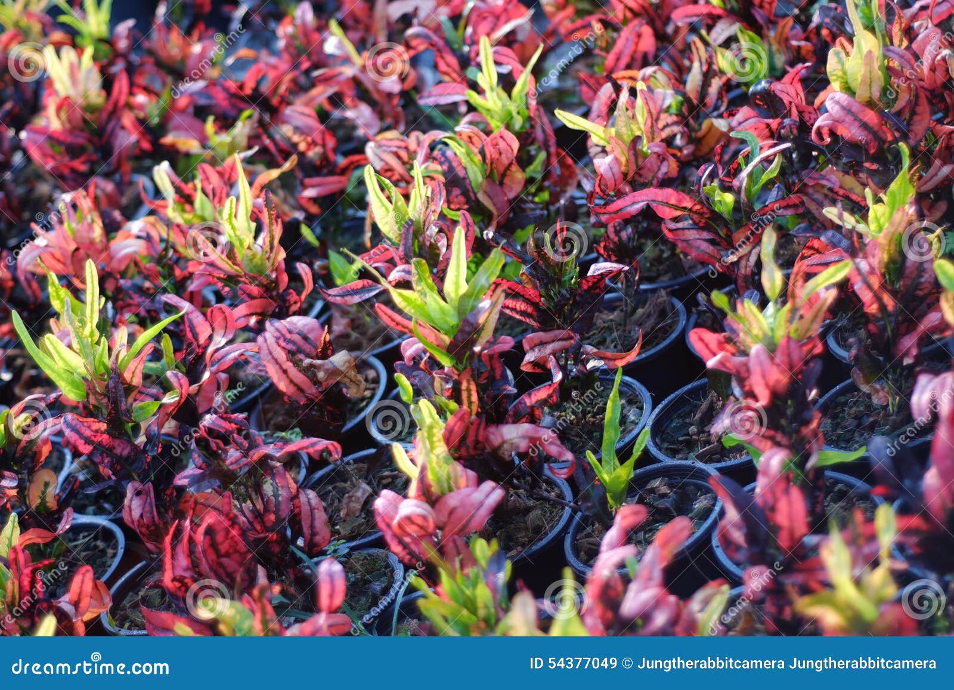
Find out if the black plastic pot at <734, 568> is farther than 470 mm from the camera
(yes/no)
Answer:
yes
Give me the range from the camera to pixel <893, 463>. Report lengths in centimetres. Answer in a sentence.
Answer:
In camera coordinates, pixel <893, 463> has a depth of 91 cm.
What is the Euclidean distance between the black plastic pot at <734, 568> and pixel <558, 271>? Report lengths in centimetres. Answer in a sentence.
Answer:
The vector from the black plastic pot at <734, 568> to pixel <558, 271> has a length of 27 cm.
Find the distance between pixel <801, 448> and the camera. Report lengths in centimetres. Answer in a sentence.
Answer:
From the viewpoint of this photo, pixel <801, 448> is 95 cm away.
